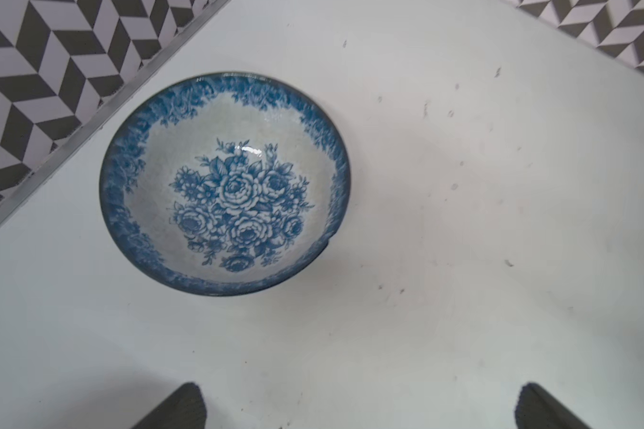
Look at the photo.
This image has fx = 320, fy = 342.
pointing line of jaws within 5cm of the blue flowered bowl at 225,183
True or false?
False

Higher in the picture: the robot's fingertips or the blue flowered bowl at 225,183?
In the picture, the blue flowered bowl at 225,183 appears higher than the robot's fingertips.

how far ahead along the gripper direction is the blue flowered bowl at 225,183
The approach-axis offset between the TCP and the blue flowered bowl at 225,183 is 16.5cm.

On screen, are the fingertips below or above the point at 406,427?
The fingertips appear above the point at 406,427 in the 2D image.

